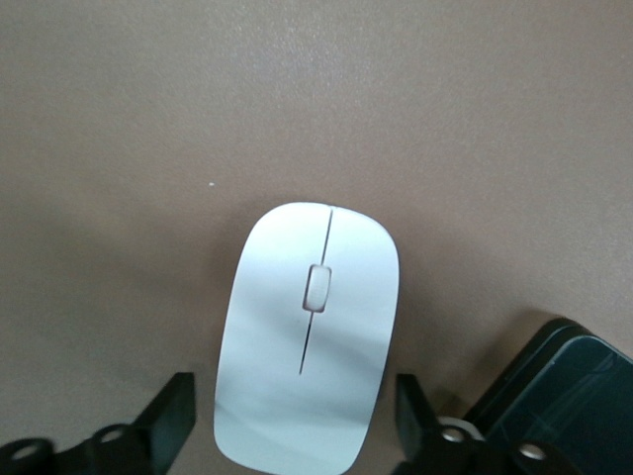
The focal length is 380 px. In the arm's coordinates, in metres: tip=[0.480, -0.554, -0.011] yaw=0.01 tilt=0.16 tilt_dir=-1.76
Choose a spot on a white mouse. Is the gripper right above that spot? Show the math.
White mouse: at (308, 346)
Spot straight below the gripper: (295, 386)
Offset right in the image ≈ 0.007 m
Offset up in the image ≈ 0.031 m
Image right, in the arm's axes = (cos(yaw), sin(yaw)) = (cos(0.01), sin(0.01)) = (1.000, 0.010)
Image up, in the arm's axes = (-sin(yaw), cos(yaw)) = (-0.010, 1.000)
Move = offset right × image right + offset up × image up = 0.007 × (1.000, 0.010) + 0.031 × (-0.010, 1.000) = (0.007, 0.031) m
Target = tip + move = (0.480, -0.554) + (0.007, 0.031) = (0.487, -0.523) m
Distance to move = √(0.007² + 0.031²) = 0.032 m
Lined up (within 0.02 m)? 0.032 ≥ 0.02, so no
